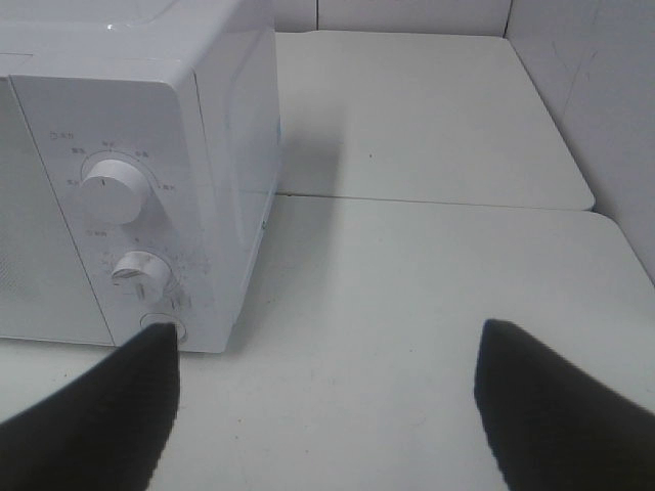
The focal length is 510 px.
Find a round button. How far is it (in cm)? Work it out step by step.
Location: (115, 191)
Edge pixels: (98, 217), (132, 166)
Span in pixels = √((132 − 98)² + (217 − 166)²) = 61 px
True span ≈ 3.9 cm
Distance from the camera = focal length × true span ÷ span in pixels = 510 × 3.9 ÷ 61 = 32.6 cm
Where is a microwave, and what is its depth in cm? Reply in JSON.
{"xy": [139, 107], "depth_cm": 28.2}
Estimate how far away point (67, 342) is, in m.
0.427
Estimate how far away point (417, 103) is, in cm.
81.6
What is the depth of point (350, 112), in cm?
79.2
